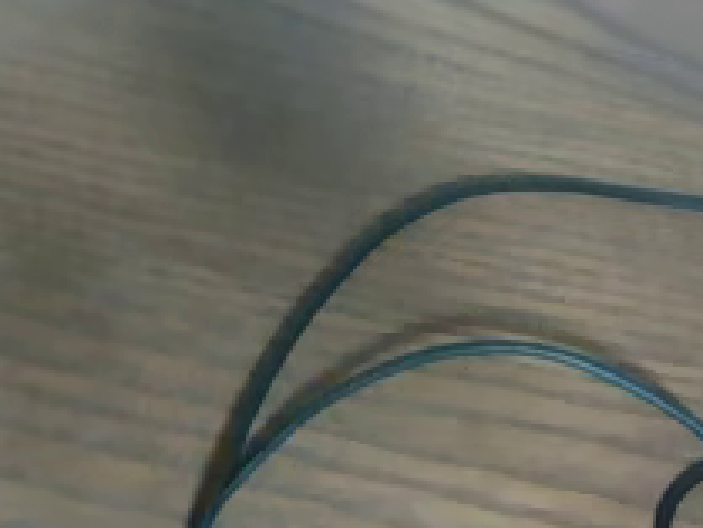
The estimated depth of the point at x=375, y=354 from the camera is 350 mm.
The estimated depth of the point at x=637, y=385 from the camera is 373 mm.
The estimated depth of the point at x=364, y=1 from the camera is 394 mm.
The estimated depth of the point at x=526, y=15 from the camera is 414 mm.
The estimated depth of the point at x=418, y=5 from the camera is 401 mm.
